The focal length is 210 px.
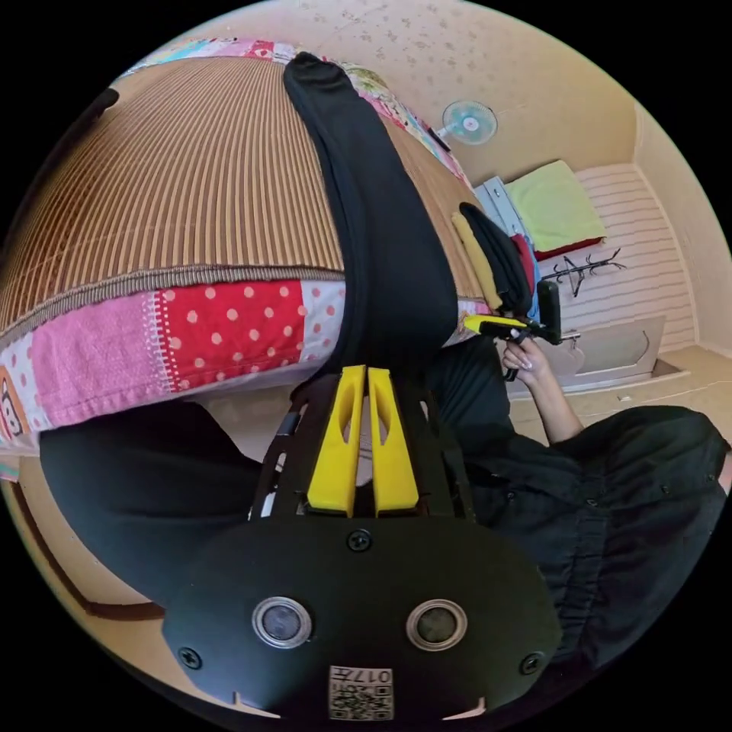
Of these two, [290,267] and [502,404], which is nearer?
[290,267]

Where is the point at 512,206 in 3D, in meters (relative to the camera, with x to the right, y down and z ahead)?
(1.536, -1.799, 1.557)

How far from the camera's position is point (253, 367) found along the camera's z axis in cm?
18.0

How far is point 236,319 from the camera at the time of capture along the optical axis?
152 mm

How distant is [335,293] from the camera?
0.720 ft

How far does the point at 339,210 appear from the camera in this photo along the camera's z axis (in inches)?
8.50

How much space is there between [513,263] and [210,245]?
74.3 cm

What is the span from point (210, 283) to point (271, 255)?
0.063 meters

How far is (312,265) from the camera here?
0.643ft

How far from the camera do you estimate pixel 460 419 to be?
0.513 m

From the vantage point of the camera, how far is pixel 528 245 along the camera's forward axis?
0.614 meters

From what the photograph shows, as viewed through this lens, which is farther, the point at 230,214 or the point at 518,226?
the point at 518,226

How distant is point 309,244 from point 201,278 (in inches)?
4.58

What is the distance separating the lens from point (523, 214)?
5.157 ft

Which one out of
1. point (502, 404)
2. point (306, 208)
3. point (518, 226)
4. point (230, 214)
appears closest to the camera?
point (230, 214)

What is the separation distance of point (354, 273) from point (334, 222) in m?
0.083

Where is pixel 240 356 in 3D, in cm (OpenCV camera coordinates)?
(-11.1, -1.5, 16.4)

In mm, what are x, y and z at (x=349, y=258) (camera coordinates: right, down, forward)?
(-22, -127, 217)

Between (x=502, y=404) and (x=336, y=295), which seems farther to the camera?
(x=502, y=404)

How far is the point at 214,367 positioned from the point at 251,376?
0.042m

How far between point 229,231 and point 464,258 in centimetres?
63.9

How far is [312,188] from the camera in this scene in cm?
20.8

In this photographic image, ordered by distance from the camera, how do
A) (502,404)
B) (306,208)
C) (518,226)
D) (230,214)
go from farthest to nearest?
(518,226) → (502,404) → (306,208) → (230,214)
